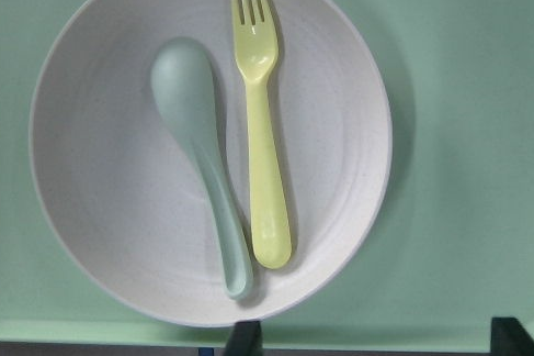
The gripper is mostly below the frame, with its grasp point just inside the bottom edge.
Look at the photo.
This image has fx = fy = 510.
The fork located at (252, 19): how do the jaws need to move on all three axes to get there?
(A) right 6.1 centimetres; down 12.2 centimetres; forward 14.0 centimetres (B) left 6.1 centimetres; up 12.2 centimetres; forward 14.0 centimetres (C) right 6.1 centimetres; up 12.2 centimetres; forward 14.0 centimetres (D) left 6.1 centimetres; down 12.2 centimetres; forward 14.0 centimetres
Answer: (B)
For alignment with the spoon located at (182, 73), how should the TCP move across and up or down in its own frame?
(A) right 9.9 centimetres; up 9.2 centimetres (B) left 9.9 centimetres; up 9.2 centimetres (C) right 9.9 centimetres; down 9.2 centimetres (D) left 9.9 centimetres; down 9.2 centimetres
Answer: (B)
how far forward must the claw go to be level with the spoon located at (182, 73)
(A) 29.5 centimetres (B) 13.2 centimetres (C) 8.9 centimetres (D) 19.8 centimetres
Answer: (B)
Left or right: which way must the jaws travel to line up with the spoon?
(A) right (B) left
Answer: (B)
